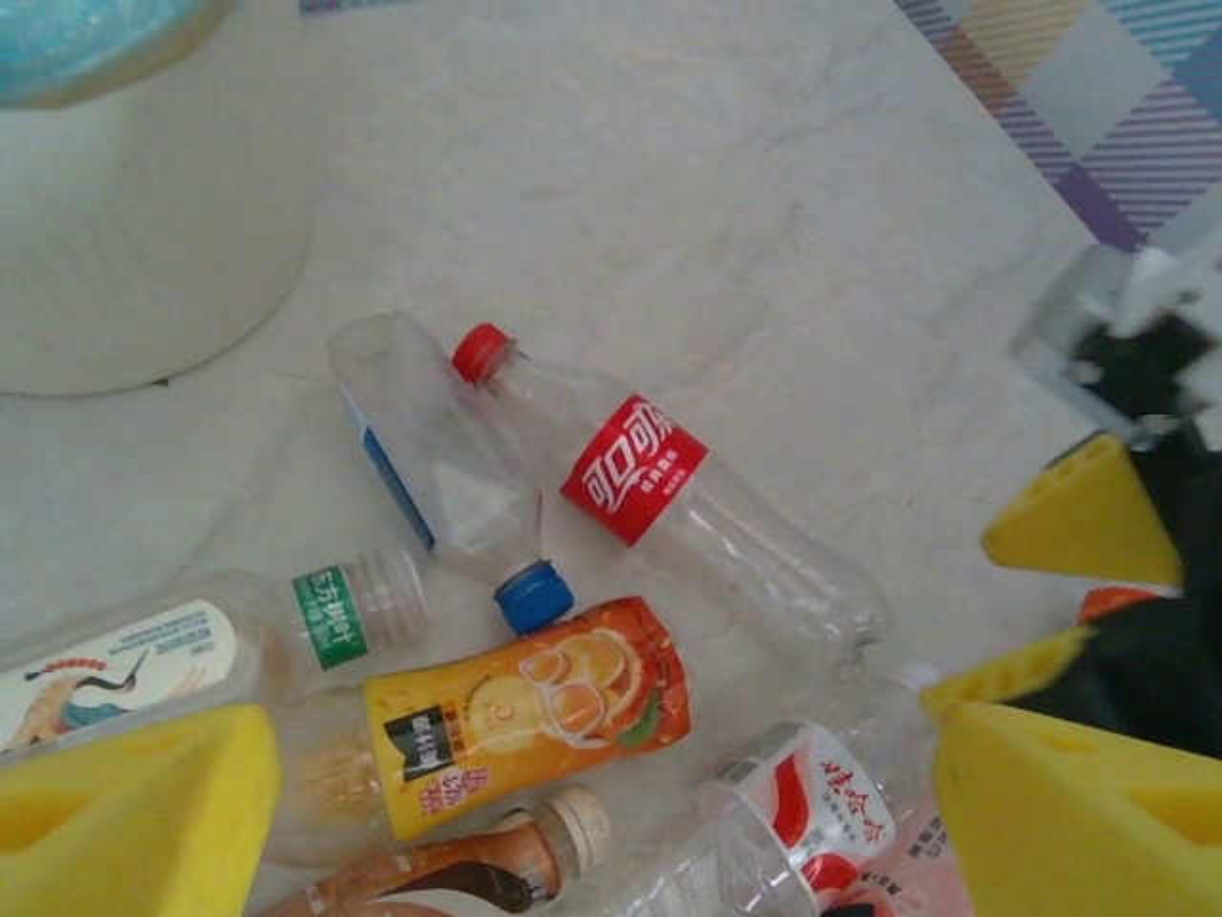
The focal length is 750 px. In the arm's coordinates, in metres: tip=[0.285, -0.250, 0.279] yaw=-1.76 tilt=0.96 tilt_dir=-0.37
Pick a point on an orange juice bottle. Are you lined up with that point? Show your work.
Orange juice bottle: at (516, 717)
Going straight down, the gripper lands at: (461, 816)
Gap right in the image ≈ 0.017 m
Gap up in the image ≈ 0.034 m
Image right, in the arm's axes = (cos(yaw), sin(yaw)) = (cos(-1.76), sin(-1.76)) = (-0.188, -0.982)
Image up, in the arm's axes = (-sin(yaw), cos(yaw)) = (0.982, -0.188)
Move = gap right · image right + gap up · image up = 0.017 · (-0.188, -0.982) + 0.034 · (0.982, -0.188) = (0.030, -0.023) m
New position = tip + move = (0.285, -0.250) + (0.030, -0.023) = (0.315, -0.273) m
Length of the move = √(0.030² + (-0.023)²) = 0.038 m
Lined up (within 0.02 m)? 0.038 ≥ 0.02, so no
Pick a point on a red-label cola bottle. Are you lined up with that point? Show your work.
Red-label cola bottle: at (642, 470)
Going straight down, the gripper lands at: (461, 816)
Gap right in the image ≈ 0.068 m
Gap up in the image ≈ 0.140 m
Image right, in the arm's axes = (cos(yaw), sin(yaw)) = (cos(-1.76), sin(-1.76)) = (-0.188, -0.982)
Image up, in the arm's axes = (-sin(yaw), cos(yaw)) = (0.982, -0.188)
Move = gap right · image right + gap up · image up = 0.068 · (-0.188, -0.982) + 0.140 · (0.982, -0.188) = (0.125, -0.093) m
New position = tip + move = (0.285, -0.250) + (0.125, -0.093) = (0.410, -0.343) m
Length of the move = √(0.125² + (-0.093)²) = 0.156 m
Lined up (within 0.02 m)? 0.156 ≥ 0.02, so no
